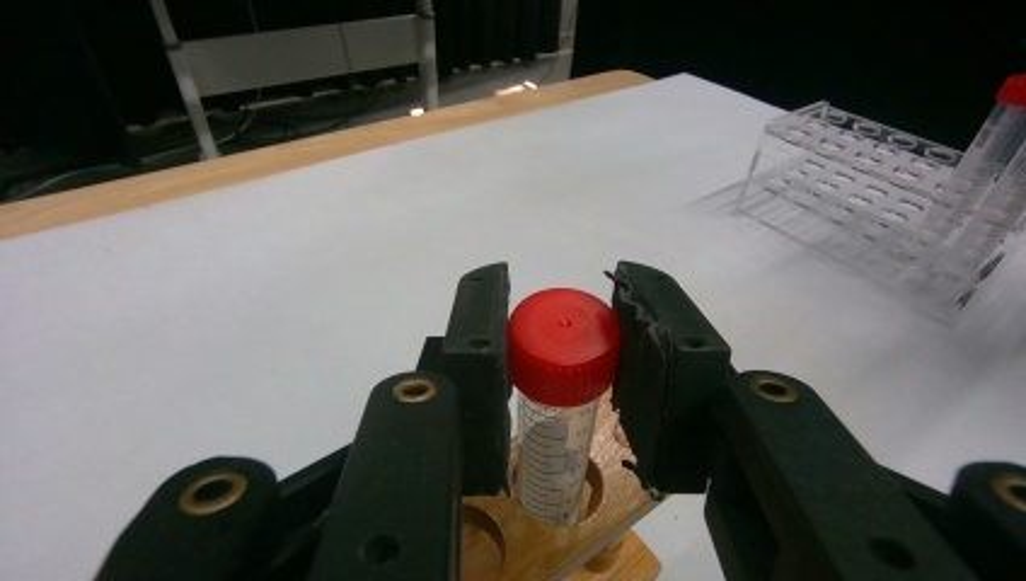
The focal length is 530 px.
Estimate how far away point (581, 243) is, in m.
0.37
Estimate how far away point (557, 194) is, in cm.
41.5
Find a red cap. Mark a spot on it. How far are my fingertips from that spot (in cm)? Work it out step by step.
Where the fingertips would meet: pixel (558, 326), depth ≈ 11.4 cm
Red cap: pixel (565, 330), depth ≈ 9.1 cm
Forward = object depth − fingertip depth = 9.1 − 11.4 = -2.3 cm
Right of the fingertips ≈ -0.1 cm
Down from the fingertips ≈ -0.1 cm
Straight-line distance = √(forward² + right² + down²) = √((-2.3)² + (-0.1)² + (-0.1)²) = 2.3 cm
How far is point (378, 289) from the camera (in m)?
0.32
